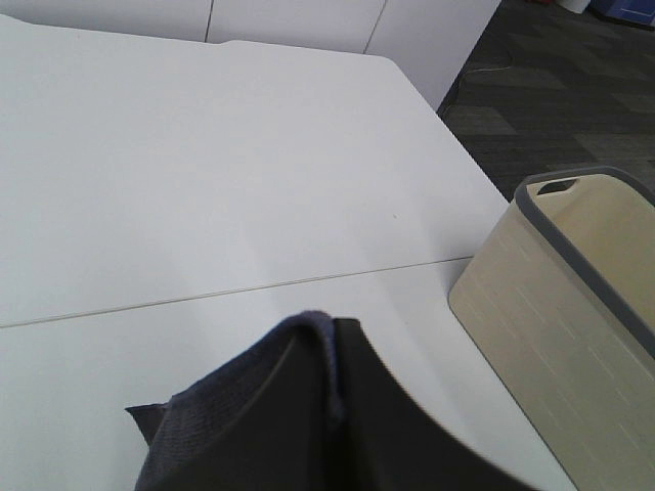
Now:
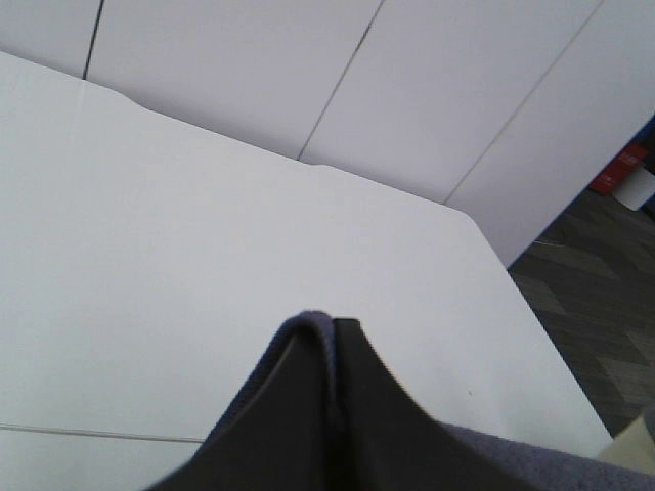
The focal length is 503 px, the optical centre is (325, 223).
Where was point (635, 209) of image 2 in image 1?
[580, 12]
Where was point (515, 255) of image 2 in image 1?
[446, 87]
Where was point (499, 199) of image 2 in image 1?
[418, 35]
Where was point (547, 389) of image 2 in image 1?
[468, 199]
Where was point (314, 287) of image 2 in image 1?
[242, 161]
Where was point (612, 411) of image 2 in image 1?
hidden
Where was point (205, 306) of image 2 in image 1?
[140, 199]
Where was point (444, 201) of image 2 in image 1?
[364, 49]
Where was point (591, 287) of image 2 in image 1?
[539, 102]
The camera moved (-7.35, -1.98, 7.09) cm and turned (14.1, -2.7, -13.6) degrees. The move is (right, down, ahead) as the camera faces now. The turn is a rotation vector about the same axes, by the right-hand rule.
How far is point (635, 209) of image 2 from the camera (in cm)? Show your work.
Match in image 1: (580, 12)
Lens distortion: small
Corrected for the turn = (580, 12) rotated by (-14.1, 2.7, 13.6) degrees = (623, 207)
Disparity in x = 623 - 635 = -12 px
Pixels from centre = 623 - 325 = 298 px
Depth = (focal length * move right - pixels from centre * move ahead) / disparity = (503 * (-7.35) - 298 * 7.09) / (-12) = (-3697.05 - 2112.82) / (-12) = -5809.87 / (-12) = 484.2 cm
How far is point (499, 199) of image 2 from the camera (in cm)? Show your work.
Match in image 1: (418, 35)
Lens distortion: small
Corrected for the turn = (418, 35) rotated by (-14.1, 2.7, 13.6) degrees = (463, 192)
Disparity in x = 463 - 499 = -36 px
Pixels from centre = 463 - 325 = 138 px
Depth = (focal length * move right - pixels from centre * move ahead) / disparity = (503 * (-7.35) - 138 * 7.09) / (-36) = (-3697.05 - 978.42) / (-36) = -4675.47 / (-36) = 129.9 cm
